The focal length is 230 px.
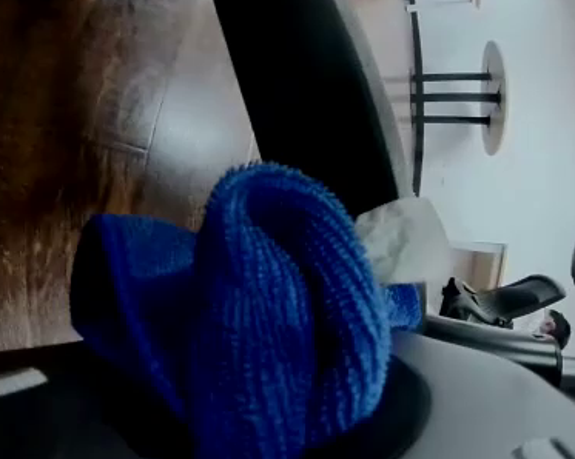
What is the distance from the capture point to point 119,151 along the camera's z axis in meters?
0.120

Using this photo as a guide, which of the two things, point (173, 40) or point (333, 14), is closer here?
point (333, 14)

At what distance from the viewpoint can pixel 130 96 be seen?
0.378ft

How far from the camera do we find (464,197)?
6.333 ft

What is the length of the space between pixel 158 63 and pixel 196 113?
48mm

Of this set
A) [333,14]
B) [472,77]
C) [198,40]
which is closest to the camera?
[333,14]

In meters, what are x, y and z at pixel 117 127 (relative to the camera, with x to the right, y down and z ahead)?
(-0.106, -0.062, 0.115)

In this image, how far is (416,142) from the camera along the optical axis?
2067 mm

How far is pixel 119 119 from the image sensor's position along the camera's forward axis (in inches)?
4.51

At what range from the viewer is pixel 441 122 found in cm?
188.0

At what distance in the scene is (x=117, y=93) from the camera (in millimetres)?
108

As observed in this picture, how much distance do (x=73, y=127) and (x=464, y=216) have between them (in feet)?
8.541

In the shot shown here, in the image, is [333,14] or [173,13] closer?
[333,14]

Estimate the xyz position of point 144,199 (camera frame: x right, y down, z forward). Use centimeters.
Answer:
(-9.8, -1.9, 14.2)

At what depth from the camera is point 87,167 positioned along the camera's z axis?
10.6cm

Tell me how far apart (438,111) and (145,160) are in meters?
2.571

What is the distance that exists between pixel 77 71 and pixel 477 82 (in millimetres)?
2687

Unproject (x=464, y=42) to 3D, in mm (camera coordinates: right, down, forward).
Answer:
(1784, -1733, 1518)

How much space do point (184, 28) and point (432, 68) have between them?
102.83 inches

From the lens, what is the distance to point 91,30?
7.9 centimetres

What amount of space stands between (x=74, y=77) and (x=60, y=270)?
11.4 cm

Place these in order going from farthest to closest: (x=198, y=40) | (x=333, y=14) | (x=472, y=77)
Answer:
(x=472, y=77) → (x=198, y=40) → (x=333, y=14)
